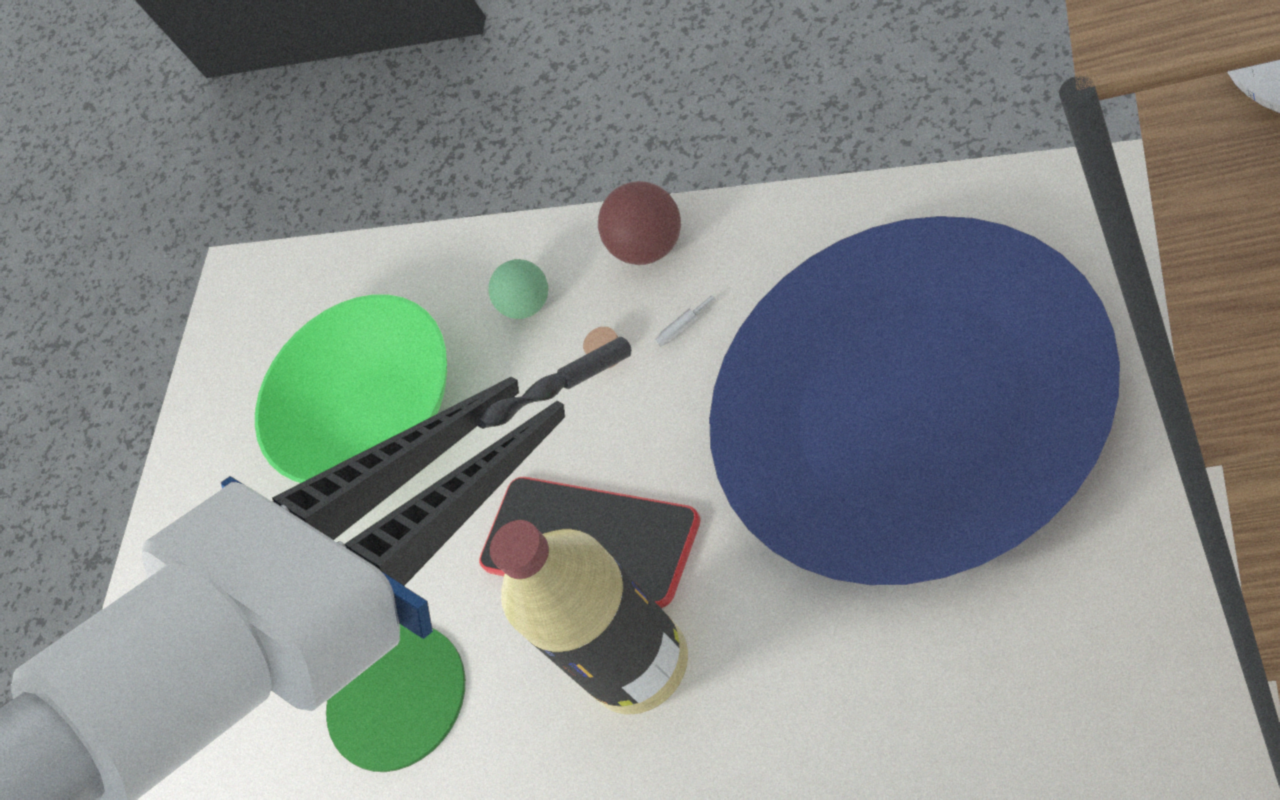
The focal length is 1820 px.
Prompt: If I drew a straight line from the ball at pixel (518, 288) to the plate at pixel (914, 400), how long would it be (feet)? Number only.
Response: 1.0

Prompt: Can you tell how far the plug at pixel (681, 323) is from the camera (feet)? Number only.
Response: 4.1

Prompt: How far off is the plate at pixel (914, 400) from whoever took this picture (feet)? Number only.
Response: 3.8

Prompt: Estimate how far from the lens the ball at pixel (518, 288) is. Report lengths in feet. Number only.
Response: 4.2

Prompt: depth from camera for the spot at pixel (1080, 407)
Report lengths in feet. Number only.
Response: 3.6

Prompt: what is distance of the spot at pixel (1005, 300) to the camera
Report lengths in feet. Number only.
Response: 3.8

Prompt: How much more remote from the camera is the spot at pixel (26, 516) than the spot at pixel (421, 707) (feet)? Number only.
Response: 4.4

